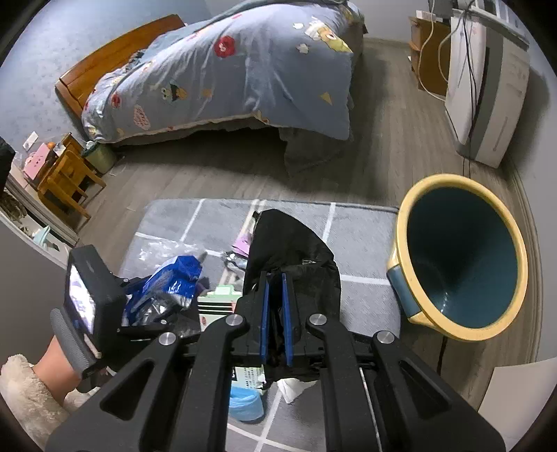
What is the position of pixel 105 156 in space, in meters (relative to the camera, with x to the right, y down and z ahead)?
(-1.305, -0.548, 1.188)

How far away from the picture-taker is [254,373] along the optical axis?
20.1cm

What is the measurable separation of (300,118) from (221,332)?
55.1 centimetres

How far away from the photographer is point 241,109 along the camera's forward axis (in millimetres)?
576

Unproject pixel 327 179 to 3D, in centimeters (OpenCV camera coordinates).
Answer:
(16.5, -15.5, 66.1)

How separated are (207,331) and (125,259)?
43.6cm

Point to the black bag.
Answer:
[288, 243]

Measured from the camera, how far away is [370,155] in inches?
26.48

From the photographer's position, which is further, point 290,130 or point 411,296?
point 290,130

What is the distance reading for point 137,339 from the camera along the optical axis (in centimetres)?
17.5

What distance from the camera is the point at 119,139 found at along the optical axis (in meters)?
1.070

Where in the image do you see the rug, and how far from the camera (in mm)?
(362, 243), 278 mm

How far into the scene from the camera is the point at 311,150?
2.158 ft

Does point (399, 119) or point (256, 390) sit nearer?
point (256, 390)

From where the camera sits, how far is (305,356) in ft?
0.205

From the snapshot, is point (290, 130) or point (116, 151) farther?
point (116, 151)

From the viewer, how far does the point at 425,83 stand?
83.0 centimetres

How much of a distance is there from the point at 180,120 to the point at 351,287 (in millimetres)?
853

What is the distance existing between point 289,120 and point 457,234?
1.596 feet
